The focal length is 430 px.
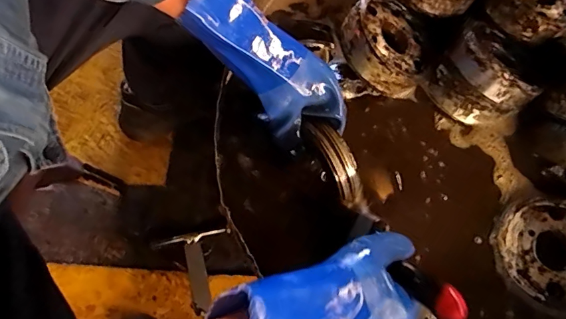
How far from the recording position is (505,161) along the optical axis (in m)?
0.53

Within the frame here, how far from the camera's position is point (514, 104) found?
50.9 cm

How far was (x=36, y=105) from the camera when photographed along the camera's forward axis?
0.29m

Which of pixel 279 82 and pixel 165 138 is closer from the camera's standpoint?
pixel 279 82

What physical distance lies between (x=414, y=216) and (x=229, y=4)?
307 millimetres

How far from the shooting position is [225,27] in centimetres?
38.7

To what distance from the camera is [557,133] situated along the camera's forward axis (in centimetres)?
49.1

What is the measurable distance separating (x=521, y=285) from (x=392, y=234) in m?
0.19

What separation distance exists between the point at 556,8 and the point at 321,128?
0.34m

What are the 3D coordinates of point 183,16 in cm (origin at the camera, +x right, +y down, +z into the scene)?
(-9.2, -13.3, 39.2)

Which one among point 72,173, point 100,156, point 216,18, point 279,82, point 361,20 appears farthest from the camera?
point 100,156

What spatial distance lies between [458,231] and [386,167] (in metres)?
0.11

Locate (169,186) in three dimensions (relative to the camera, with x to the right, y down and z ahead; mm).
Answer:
(-205, 48, 773)

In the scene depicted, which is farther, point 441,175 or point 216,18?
point 441,175

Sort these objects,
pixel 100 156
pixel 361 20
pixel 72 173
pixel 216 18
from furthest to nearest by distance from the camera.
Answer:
pixel 100 156, pixel 72 173, pixel 361 20, pixel 216 18

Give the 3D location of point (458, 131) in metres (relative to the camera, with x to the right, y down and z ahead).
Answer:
(0.213, -0.034, 0.530)

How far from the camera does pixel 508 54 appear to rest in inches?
21.16

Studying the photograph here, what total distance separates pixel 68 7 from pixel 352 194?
13.77 inches

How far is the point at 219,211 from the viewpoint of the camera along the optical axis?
2.503 feet

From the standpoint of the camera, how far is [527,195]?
51.3 centimetres

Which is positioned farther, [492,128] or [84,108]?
[84,108]

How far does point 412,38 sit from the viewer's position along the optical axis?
0.54 metres

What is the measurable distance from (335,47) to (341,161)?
0.590 ft
